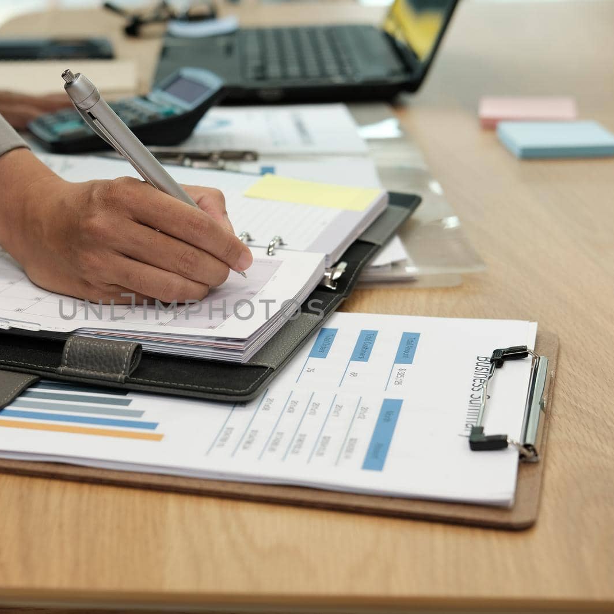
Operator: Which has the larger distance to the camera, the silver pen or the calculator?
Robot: Looks like the calculator.
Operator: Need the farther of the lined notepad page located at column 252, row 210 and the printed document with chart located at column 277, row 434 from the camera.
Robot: Probably the lined notepad page.
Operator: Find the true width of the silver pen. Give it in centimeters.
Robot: Roughly 1.0 centimeters.
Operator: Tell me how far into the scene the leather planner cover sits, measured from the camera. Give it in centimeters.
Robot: 52.0 centimeters or so.
